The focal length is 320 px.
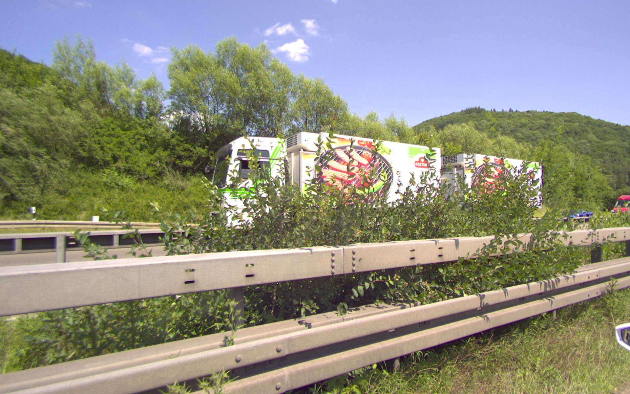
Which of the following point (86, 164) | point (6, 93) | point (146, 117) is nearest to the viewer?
point (6, 93)

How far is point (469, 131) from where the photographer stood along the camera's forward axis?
37786 mm

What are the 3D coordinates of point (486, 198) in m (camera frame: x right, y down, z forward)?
(1.97, -0.01, 3.78)

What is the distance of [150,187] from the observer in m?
21.5

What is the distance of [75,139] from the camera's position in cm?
2101

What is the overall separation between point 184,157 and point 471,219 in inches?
930

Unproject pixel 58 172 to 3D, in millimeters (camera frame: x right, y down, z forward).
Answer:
(-15758, -1594, 19631)

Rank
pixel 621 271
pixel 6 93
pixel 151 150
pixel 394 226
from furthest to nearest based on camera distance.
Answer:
pixel 151 150
pixel 6 93
pixel 621 271
pixel 394 226

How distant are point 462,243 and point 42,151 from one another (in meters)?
22.9

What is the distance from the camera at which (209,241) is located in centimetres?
344

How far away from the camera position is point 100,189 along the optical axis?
19.9 m

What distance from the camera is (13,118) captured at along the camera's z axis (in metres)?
18.6

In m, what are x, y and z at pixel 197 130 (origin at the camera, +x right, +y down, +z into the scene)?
(-9.81, -5.38, 26.32)

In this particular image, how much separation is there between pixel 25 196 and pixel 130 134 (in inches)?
290

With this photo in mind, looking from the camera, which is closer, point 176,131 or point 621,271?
point 621,271

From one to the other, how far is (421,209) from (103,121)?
82.8 feet

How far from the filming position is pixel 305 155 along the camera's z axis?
38.3ft

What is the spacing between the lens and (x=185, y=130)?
24.9 metres

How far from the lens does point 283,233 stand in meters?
3.18

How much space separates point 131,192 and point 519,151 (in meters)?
52.8

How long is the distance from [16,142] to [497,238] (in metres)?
23.8

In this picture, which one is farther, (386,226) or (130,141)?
(130,141)

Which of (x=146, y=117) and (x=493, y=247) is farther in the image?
(x=146, y=117)
